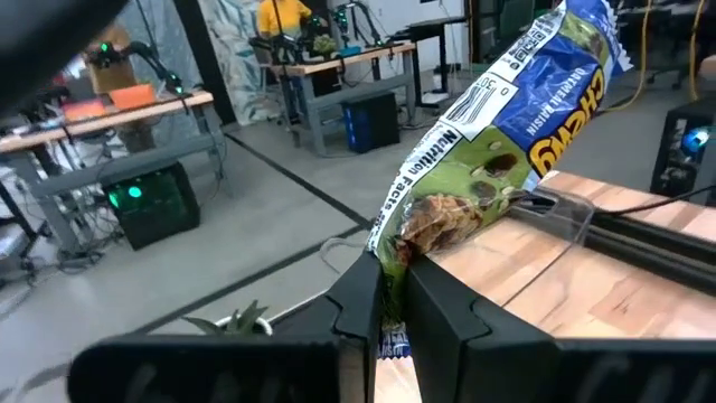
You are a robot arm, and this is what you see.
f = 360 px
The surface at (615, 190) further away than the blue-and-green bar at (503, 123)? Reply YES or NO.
YES

